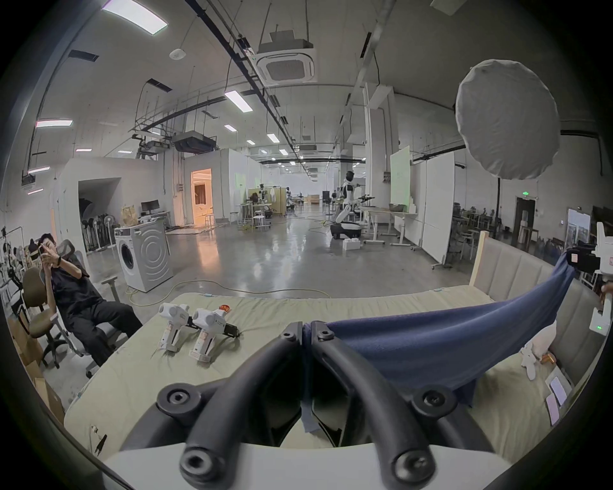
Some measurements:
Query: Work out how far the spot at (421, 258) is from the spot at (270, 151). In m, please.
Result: 6.78 m
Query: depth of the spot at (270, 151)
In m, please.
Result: 6.80 m
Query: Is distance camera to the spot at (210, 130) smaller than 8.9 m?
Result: Yes
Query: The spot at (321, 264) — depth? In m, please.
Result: 2.75 m
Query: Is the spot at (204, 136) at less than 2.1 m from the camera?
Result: No
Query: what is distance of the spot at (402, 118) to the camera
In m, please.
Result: 4.90 m
